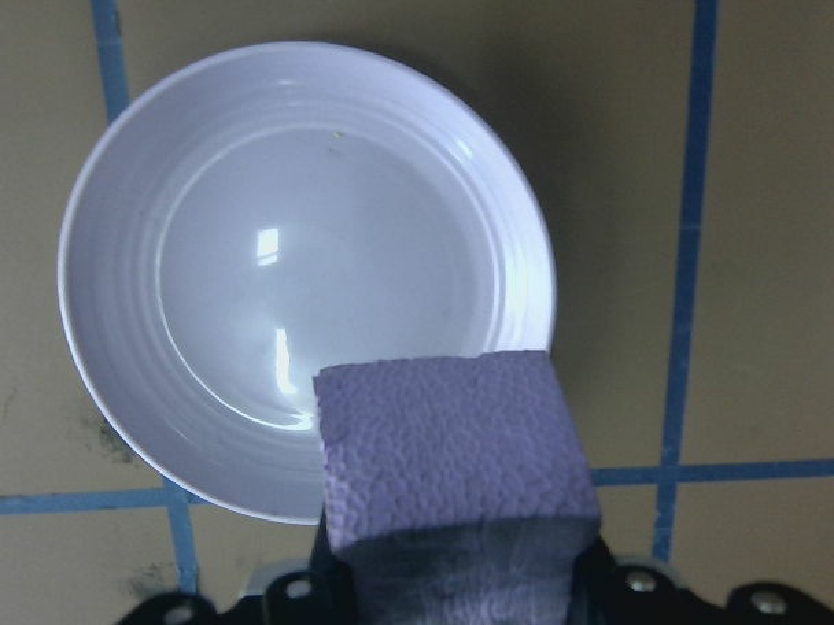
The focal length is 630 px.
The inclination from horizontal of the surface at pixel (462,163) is 36°.
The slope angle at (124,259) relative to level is 30°.
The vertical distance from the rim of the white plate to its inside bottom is 2.2 cm.
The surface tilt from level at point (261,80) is 41°.
